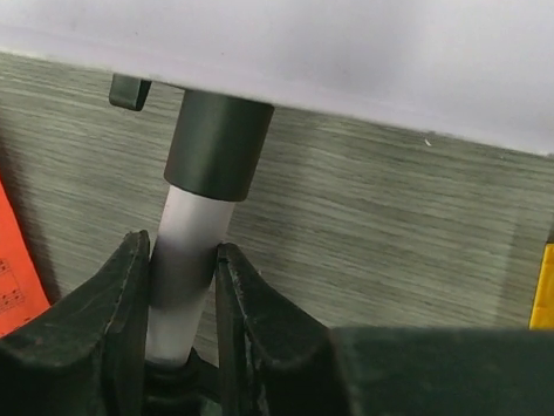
* **range to the point at (6, 227):** 24 cm
* **depth at the point at (302, 195):** 22 cm
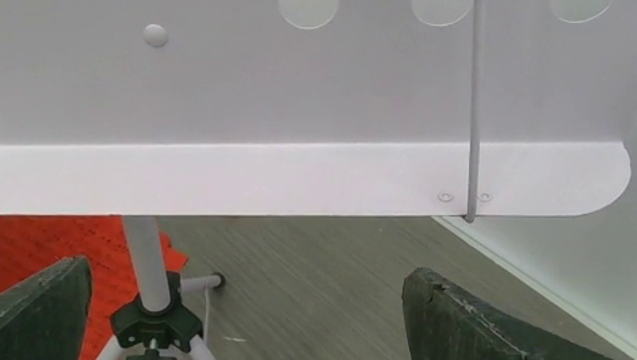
* **range to the point at (151, 299):** 37 cm
* **depth at the point at (84, 73):** 21 cm
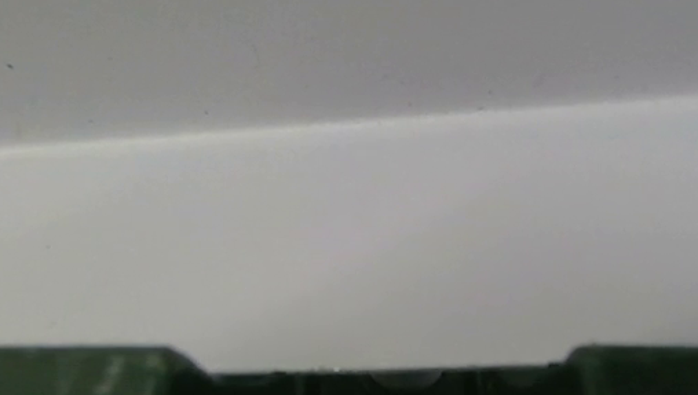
* **range to the point at (218, 55):** 8 cm
* **depth at the point at (193, 139):** 8 cm
